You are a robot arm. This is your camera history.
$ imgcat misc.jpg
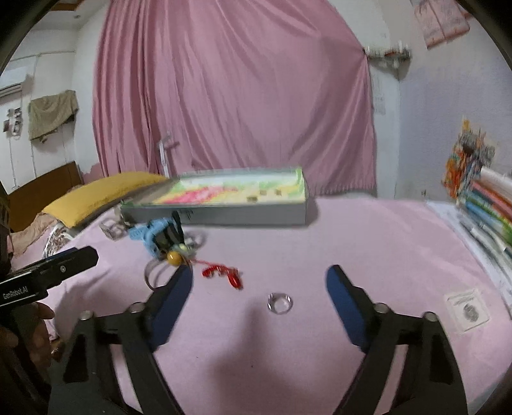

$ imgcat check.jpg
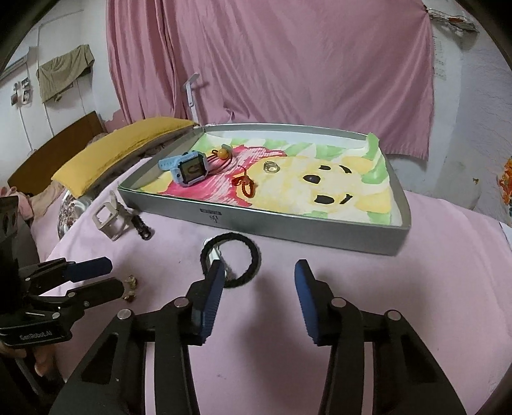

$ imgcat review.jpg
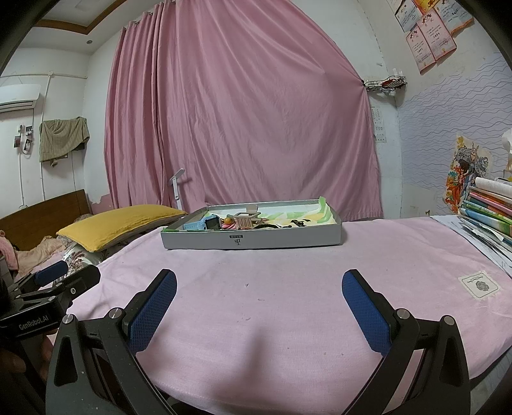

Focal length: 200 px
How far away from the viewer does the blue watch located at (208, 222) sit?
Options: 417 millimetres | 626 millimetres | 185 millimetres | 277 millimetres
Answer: 417 millimetres
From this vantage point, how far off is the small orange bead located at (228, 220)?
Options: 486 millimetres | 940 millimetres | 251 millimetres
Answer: 486 millimetres
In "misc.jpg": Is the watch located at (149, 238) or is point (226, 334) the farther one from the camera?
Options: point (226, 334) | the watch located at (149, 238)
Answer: the watch located at (149, 238)
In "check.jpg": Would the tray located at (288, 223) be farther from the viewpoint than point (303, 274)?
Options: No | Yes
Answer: Yes
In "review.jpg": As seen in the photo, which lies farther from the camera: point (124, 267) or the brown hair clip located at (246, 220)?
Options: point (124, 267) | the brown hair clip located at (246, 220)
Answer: the brown hair clip located at (246, 220)
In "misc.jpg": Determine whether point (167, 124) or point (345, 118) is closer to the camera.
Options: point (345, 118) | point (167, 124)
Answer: point (345, 118)
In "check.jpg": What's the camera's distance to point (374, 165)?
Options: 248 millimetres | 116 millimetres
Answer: 248 millimetres
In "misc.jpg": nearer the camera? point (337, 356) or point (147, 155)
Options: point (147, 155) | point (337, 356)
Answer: point (337, 356)
